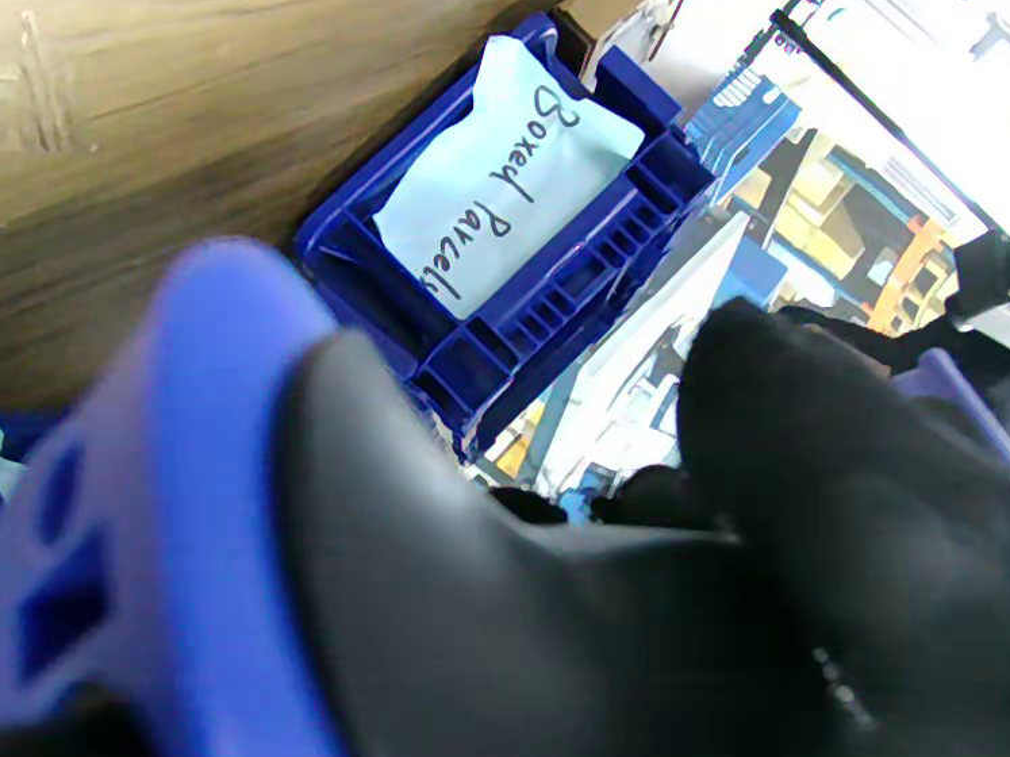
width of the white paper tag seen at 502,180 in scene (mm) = 83
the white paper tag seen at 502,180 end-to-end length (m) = 0.128
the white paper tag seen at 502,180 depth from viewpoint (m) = 0.398
